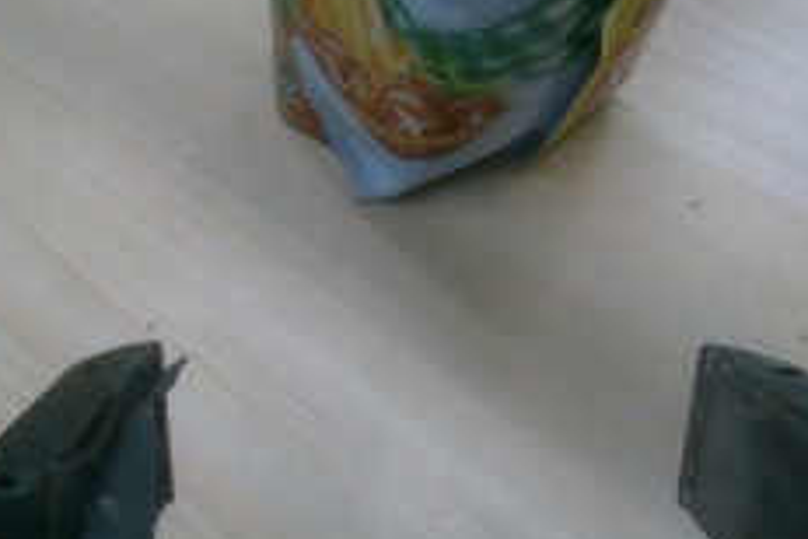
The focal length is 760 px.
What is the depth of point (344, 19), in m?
0.152
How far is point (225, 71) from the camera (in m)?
0.212
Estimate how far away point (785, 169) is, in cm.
18.1
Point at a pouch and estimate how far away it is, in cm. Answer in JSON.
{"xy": [470, 40], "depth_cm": 13.7}
